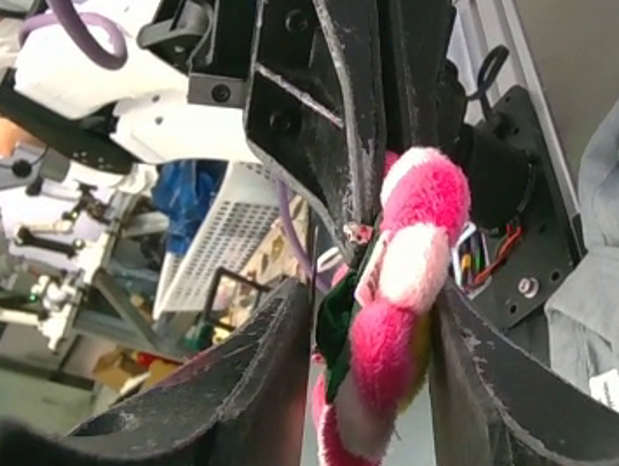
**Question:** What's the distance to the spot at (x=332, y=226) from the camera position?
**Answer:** 165 mm

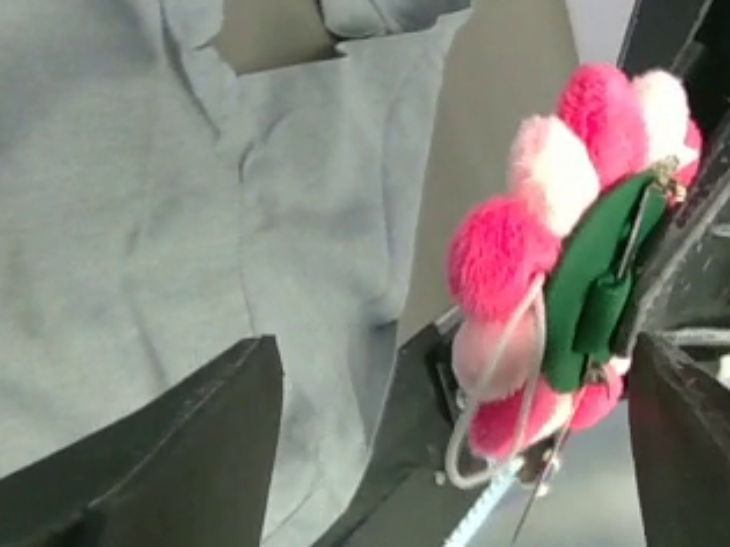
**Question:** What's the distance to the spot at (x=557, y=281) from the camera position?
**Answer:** 141 mm

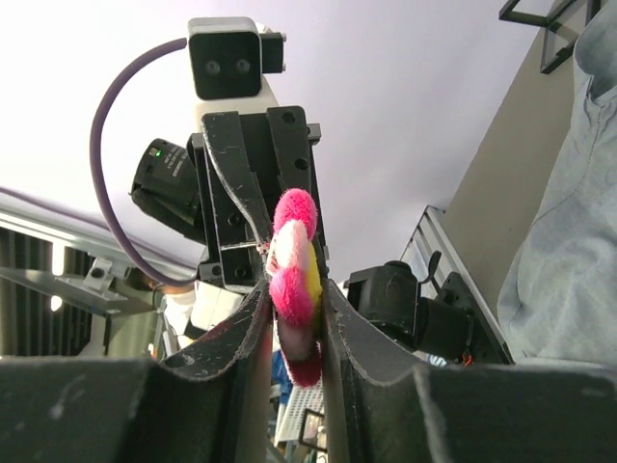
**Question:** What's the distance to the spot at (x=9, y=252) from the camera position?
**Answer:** 2718 mm

